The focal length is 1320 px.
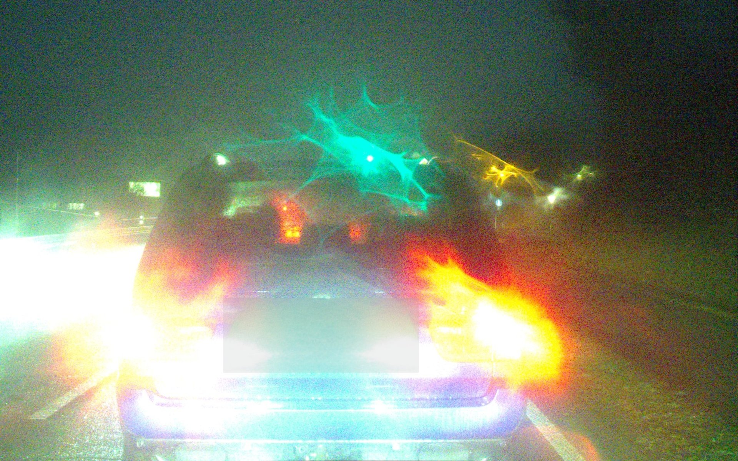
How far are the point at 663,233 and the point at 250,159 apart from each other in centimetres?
3014

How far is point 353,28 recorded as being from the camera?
17.3ft

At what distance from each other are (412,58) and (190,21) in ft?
3.05

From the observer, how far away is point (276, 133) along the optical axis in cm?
537

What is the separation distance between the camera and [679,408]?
9.17m

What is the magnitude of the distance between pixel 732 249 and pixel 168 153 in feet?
76.4

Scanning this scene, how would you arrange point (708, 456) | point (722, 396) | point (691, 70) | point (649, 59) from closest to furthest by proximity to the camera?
point (708, 456), point (722, 396), point (691, 70), point (649, 59)

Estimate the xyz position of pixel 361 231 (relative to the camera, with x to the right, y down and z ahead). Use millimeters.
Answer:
(-19, 24, 5335)

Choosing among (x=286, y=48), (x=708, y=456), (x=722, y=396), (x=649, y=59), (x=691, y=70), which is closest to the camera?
(x=286, y=48)

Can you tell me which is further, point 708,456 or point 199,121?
point 708,456

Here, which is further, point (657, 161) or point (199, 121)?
point (657, 161)

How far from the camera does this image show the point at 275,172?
18.2 feet

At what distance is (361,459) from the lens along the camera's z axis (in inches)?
207

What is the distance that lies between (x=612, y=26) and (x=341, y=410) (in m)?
33.8

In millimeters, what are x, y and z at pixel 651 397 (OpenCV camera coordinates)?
(2116, 1264, 9768)

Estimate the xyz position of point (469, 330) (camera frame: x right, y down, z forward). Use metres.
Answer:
(0.41, 0.42, 5.33)

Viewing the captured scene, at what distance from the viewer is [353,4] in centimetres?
530

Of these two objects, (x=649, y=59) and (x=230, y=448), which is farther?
(x=649, y=59)

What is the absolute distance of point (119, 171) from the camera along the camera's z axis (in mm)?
5279

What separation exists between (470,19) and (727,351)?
28.5 feet

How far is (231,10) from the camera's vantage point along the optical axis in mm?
5408

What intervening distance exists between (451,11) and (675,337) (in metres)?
9.91

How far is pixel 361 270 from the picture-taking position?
17.4ft
